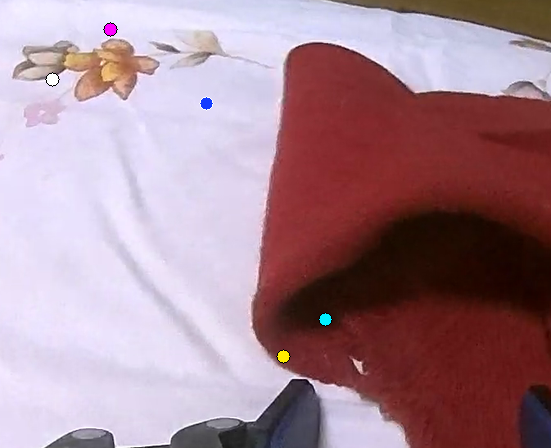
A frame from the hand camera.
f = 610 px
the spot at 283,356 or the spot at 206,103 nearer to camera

The spot at 283,356

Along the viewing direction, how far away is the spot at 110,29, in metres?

0.302m

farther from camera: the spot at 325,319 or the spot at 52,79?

The spot at 52,79

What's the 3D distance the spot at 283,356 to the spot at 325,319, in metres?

0.016m

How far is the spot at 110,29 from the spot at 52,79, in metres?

0.057m

